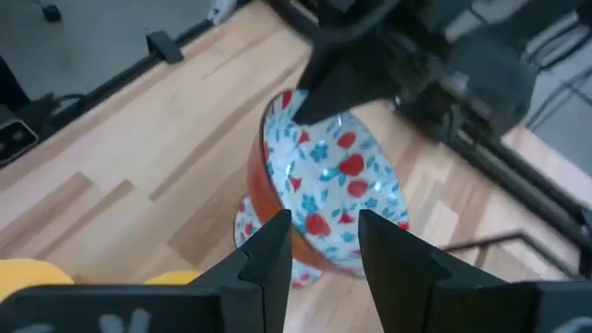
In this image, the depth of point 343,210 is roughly 22.2 centimetres.
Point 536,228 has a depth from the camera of 51.0 centimetres.
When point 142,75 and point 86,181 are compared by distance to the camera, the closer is point 86,181.
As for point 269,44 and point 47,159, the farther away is point 269,44.
